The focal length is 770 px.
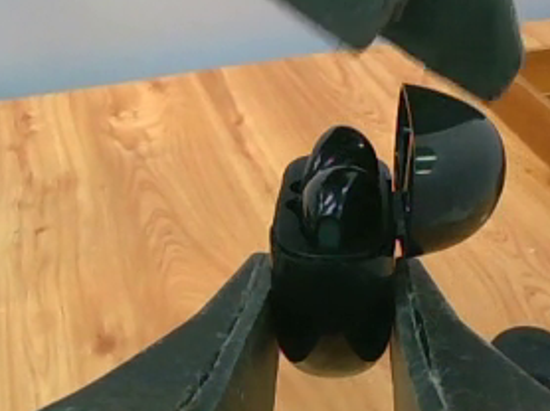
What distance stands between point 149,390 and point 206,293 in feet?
1.342

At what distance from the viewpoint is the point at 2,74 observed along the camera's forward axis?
0.745 metres

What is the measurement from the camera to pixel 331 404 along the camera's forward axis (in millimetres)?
414

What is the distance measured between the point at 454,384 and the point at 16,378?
399mm

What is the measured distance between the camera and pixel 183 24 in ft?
2.507

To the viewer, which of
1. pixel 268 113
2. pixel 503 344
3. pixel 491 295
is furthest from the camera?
pixel 268 113

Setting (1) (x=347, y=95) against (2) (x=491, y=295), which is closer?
(2) (x=491, y=295)

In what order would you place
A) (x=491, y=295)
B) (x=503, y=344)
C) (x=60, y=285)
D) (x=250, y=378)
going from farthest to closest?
(x=60, y=285)
(x=491, y=295)
(x=503, y=344)
(x=250, y=378)

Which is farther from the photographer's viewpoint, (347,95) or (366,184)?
(347,95)

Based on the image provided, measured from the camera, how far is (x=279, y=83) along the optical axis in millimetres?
736

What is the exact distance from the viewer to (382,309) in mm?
121

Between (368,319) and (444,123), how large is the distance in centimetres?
3.3

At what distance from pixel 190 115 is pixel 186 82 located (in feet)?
0.231

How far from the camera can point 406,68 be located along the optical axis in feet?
2.482

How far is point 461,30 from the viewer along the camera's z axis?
0.503 feet

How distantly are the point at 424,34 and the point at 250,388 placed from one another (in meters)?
0.086

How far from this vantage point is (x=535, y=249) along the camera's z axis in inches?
20.13

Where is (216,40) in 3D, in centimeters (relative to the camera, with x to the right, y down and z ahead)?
(-5.7, -16.7, 78.3)

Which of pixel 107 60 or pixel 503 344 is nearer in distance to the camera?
pixel 503 344

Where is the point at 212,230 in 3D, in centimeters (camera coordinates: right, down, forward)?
(-4.2, 1.7, 54.7)

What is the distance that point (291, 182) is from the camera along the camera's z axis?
128 millimetres

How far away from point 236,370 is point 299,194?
0.036 meters

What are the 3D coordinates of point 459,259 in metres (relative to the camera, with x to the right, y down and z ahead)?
(0.124, 0.037, 0.508)
